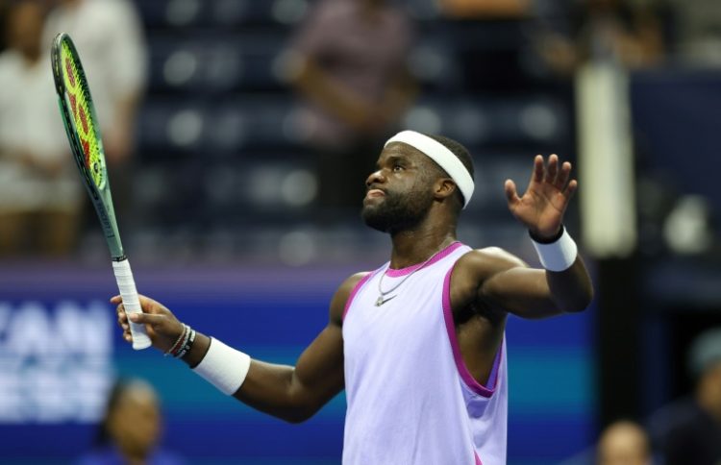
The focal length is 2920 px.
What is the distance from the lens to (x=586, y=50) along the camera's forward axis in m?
22.5

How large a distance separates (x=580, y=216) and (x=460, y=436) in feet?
34.8

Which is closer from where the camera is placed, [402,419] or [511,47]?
[402,419]

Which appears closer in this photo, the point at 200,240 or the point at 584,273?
the point at 584,273

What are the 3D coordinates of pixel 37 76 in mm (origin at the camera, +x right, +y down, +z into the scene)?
(-2219, -1075, 20109)

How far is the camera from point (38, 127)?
20062 mm

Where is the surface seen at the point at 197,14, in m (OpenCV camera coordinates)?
(-1.48, -1.98, 26.62)

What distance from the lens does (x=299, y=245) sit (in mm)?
21266

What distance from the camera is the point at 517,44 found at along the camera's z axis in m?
24.0

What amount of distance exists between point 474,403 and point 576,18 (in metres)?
14.2

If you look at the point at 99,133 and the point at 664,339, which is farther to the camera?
the point at 664,339

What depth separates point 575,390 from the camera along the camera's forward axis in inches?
728

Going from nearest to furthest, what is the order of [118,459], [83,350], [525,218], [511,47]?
[525,218]
[118,459]
[83,350]
[511,47]

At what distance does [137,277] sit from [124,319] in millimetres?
9548

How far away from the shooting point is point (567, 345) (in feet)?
60.8

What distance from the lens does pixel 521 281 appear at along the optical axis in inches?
365

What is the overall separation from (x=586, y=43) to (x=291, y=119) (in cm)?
321

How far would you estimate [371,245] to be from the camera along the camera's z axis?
803 inches

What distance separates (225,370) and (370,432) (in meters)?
1.16

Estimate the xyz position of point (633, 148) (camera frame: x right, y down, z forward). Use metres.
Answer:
(1.88, -0.58, 20.14)

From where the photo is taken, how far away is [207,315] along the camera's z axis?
1909cm

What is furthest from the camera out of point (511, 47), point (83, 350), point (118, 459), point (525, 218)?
point (511, 47)

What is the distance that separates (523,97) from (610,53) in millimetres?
2459
